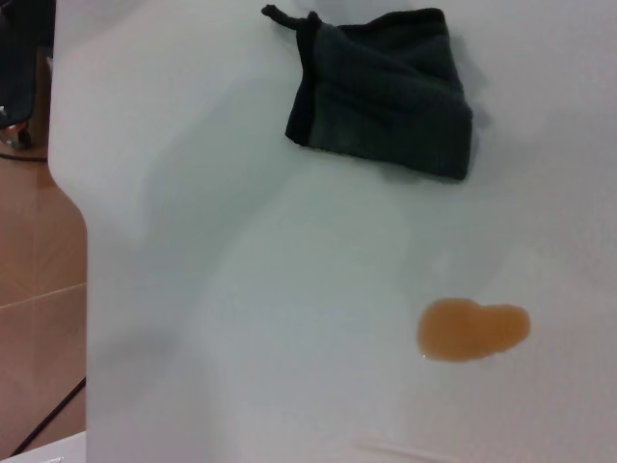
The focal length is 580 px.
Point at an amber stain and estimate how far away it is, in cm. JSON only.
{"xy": [472, 331], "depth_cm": 27.5}
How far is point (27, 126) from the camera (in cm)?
140.7
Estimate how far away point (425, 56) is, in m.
0.34
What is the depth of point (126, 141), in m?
0.36
